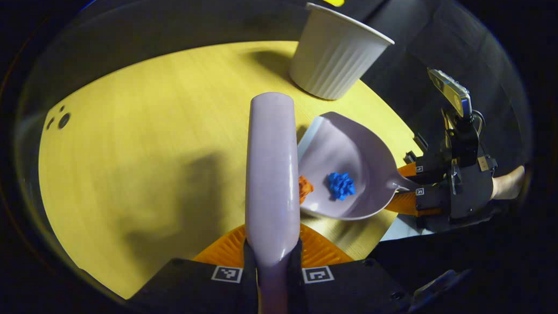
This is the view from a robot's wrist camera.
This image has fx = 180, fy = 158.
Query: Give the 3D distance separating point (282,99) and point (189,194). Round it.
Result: 0.16m
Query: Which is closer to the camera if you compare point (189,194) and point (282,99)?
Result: Point (282,99)
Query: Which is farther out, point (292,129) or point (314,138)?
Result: Point (314,138)
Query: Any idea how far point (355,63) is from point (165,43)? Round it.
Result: 0.44m
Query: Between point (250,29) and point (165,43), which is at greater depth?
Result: Point (250,29)
